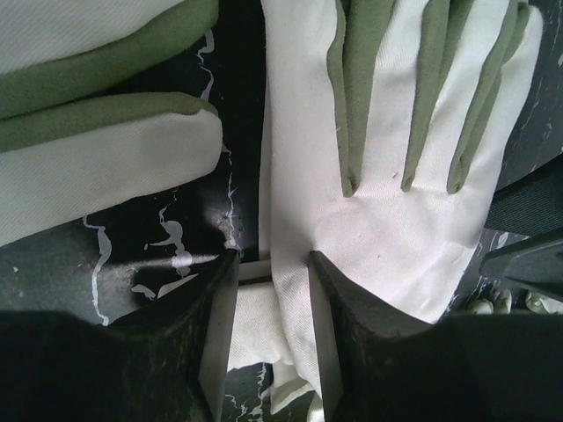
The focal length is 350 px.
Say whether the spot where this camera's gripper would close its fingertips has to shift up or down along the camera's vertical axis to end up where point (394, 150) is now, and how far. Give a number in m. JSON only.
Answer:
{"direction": "up", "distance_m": 0.045}

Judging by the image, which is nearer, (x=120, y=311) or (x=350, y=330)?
(x=350, y=330)

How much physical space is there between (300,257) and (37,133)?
3.96 inches

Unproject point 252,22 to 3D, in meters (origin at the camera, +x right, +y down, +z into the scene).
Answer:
(-0.007, -0.064, 0.114)

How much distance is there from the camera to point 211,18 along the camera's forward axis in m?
0.099

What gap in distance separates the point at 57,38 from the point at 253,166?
77 millimetres

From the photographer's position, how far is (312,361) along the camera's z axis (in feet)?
0.545

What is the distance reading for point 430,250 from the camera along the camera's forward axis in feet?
0.614

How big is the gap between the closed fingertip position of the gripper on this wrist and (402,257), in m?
0.074

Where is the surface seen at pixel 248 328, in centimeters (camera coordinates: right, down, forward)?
(-1.2, 5.2, 15.6)

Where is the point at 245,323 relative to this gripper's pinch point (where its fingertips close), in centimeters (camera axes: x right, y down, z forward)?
(-1.2, 3.0, 0.5)

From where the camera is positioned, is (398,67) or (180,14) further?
(398,67)

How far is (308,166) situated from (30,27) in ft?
0.292

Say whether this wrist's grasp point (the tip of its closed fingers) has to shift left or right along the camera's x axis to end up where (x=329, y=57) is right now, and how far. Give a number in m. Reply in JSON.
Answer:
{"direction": "right", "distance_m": 0.019}

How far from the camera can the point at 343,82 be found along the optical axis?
12.1cm

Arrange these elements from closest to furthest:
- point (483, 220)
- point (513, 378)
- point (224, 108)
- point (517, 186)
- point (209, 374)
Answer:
point (513, 378), point (209, 374), point (224, 108), point (483, 220), point (517, 186)

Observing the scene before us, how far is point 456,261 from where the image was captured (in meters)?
0.204

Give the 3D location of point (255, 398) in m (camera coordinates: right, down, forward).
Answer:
(-0.012, 0.119, 0.221)

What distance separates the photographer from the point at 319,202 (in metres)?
0.139

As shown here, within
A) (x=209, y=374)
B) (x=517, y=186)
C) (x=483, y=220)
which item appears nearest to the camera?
(x=209, y=374)

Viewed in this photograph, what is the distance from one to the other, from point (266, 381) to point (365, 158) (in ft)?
0.512

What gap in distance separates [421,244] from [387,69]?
9.6 cm

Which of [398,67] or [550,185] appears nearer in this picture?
[398,67]

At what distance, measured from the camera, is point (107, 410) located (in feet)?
0.143

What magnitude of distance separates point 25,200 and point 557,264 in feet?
0.753

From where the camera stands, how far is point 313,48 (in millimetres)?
109

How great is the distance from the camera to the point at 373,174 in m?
0.146
